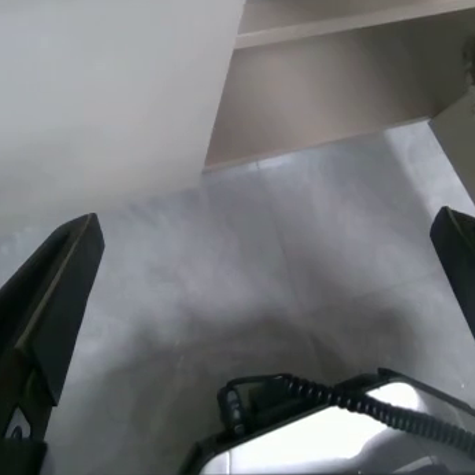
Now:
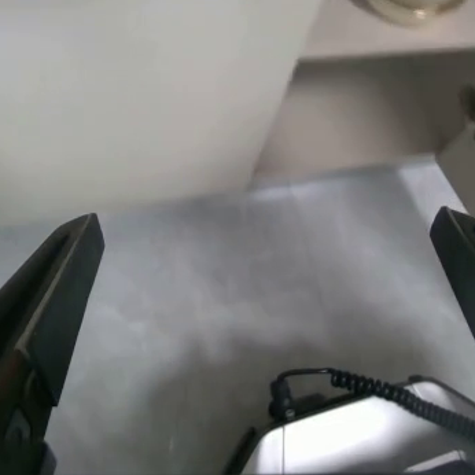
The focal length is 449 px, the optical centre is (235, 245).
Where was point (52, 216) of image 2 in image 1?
out of view
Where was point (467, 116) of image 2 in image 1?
[470, 75]
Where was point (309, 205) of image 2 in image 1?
[281, 181]
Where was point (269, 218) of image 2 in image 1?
[235, 202]
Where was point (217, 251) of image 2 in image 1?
[175, 247]
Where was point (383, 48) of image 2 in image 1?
[358, 23]
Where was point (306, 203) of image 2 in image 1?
[278, 180]
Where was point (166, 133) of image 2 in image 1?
[70, 155]
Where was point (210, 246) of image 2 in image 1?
[166, 241]
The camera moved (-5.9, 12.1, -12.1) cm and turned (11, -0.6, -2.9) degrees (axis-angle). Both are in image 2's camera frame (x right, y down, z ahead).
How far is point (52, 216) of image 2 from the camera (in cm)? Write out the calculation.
Match in image 1: out of view, so can't triangulate
Depth by eye ≈ 67.1 cm
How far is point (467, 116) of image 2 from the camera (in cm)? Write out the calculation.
Match in image 1: (470, 75)
Lens distortion: small
Without the rotation = (470, 75) rotated by (-11, 0.6, 2.9) degrees = (470, 179)
Shift in y = 179 - 116 = 63 px
Pixels from centre = 179 - 245 = -66 px
Depth = (focal length × move down - pixels from centre × move ahead) / shift = (449 × 12.1 - (-66) × (-12.1)) / 63 = (5432.9 - 798.6) / 63 = 4634.3 / 63 = 73.6 cm
